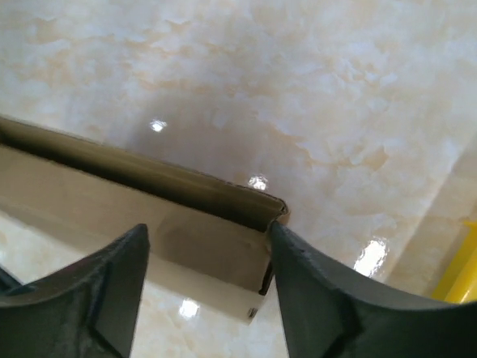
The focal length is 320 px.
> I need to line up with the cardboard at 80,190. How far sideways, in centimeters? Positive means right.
-7.0
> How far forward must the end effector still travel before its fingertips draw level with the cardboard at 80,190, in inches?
1.1
